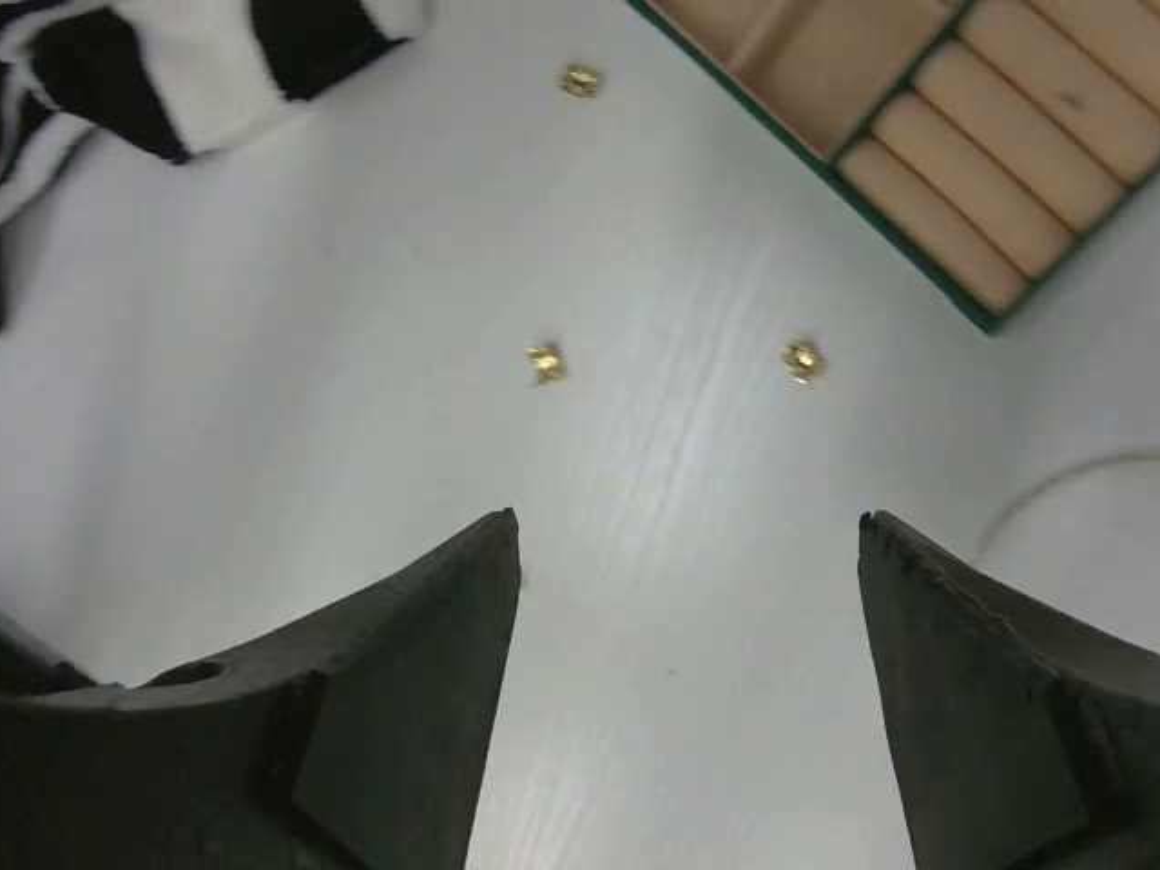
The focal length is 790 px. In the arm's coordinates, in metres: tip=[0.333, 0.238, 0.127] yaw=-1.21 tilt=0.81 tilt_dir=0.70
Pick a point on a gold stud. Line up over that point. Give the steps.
Gold stud: pixel (802, 357)
Spot straight below the gripper: (806, 442)
Gap right in the image ≈ -0.001 m
Gap up in the image ≈ 0.028 m
Image right, in the arm's axes = (cos(yaw), sin(yaw)) = (cos(-1.21), sin(-1.21)) = (0.353, -0.936)
Image up, in the arm's axes = (-sin(yaw), cos(yaw)) = (0.936, 0.353)
Move = gap right · image right + gap up · image up = -0.001 · (0.353, -0.936) + 0.028 · (0.936, 0.353) = (0.026, 0.011) m
New position = tip + move = (0.333, 0.238) + (0.026, 0.011) = (0.359, 0.249) m
Distance to move = √(0.026² + 0.011²) = 0.028 m
Lined up before moving (within 0.02 m)? 0.028 ≥ 0.02, so no
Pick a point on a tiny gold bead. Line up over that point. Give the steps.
Tiny gold bead: pixel (546, 357)
Spot straight below the gripper: (806, 442)
Gap right in the image ≈ -0.095 m
Gap up in the image ≈ 0.027 m
Image right, in the arm's axes = (cos(yaw), sin(yaw)) = (cos(-1.21), sin(-1.21)) = (0.353, -0.936)
Image up, in the arm's axes = (-sin(yaw), cos(yaw)) = (0.936, 0.353)
Move = gap right · image right + gap up · image up = -0.095 · (0.353, -0.936) + 0.027 · (0.936, 0.353) = (-0.008, 0.098) m
New position = tip + move = (0.333, 0.238) + (-0.008, 0.098) = (0.325, 0.336) m
Distance to move = √((-0.008)² + 0.098²) = 0.098 m
Lined up before moving (within 0.02 m)? 0.098 ≥ 0.02, so no
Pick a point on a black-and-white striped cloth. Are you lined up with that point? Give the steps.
Black-and-white striped cloth: pixel (176, 73)
Spot straight below the gripper: (806, 442)
Gap right in the image ≈ -0.249 m
Gap up in the image ≈ 0.139 m
Image right, in the arm's axes = (cos(yaw), sin(yaw)) = (cos(-1.21), sin(-1.21)) = (0.353, -0.936)
Image up, in the arm's axes = (-sin(yaw), cos(yaw)) = (0.936, 0.353)
Move = gap right · image right + gap up · image up = -0.249 · (0.353, -0.936) + 0.139 · (0.936, 0.353) = (0.042, 0.282) m
New position = tip + move = (0.333, 0.238) + (0.042, 0.282) = (0.375, 0.520) m
Distance to move = √(0.042² + 0.282²) = 0.285 m
Lined up (within 0.02 m)? 0.285 ≥ 0.02, so no
